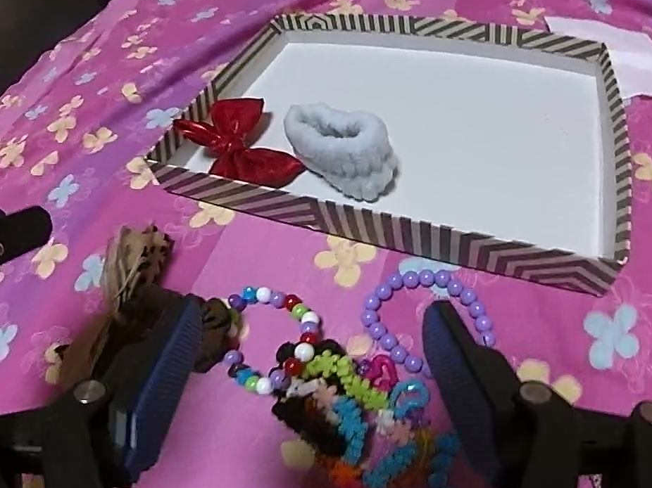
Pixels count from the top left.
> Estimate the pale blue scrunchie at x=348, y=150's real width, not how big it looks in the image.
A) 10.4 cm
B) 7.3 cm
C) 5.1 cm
C)
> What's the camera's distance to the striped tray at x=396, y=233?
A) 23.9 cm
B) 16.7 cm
A)
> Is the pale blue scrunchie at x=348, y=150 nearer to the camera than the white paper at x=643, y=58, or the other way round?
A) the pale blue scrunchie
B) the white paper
A)
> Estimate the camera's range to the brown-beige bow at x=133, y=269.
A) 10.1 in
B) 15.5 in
A)
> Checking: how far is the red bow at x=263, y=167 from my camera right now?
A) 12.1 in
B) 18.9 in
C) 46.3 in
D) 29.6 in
A)
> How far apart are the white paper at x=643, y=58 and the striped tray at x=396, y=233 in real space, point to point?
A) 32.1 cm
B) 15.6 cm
A)
